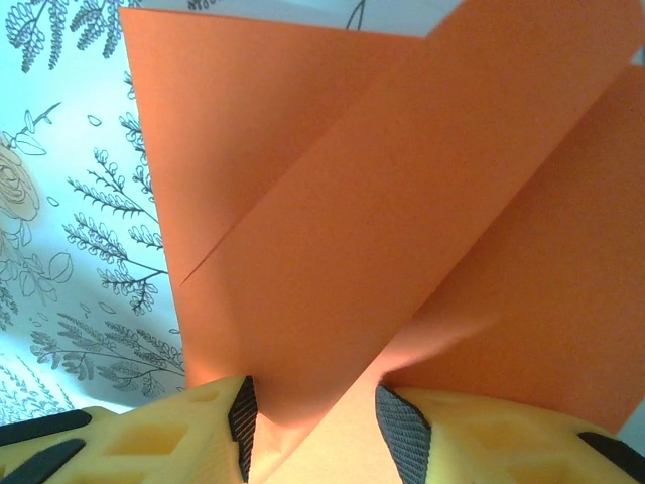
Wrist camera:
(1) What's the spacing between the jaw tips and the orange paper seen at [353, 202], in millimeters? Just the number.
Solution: 50
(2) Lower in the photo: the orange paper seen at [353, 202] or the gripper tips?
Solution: the gripper tips
